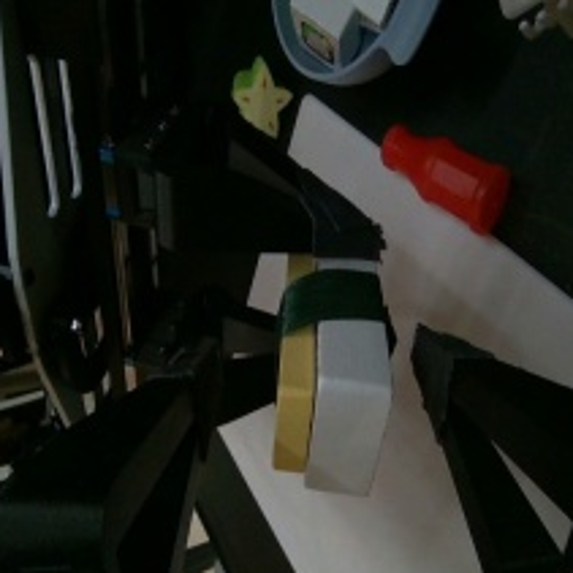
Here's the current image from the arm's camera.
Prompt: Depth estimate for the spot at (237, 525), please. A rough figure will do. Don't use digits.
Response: Forty-four centimetres.

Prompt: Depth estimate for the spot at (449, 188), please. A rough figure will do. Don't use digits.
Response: Twenty-three centimetres.

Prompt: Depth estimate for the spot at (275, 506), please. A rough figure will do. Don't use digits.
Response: Thirty-nine centimetres.

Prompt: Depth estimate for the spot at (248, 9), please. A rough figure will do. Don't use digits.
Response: Forty centimetres.

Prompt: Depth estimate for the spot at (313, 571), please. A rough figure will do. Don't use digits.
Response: Thirty-five centimetres.

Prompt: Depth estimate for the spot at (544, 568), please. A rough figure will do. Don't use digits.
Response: Ten centimetres.

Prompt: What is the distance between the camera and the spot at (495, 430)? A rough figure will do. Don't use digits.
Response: Ten centimetres.

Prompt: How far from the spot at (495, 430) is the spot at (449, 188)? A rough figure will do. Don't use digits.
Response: Sixteen centimetres.

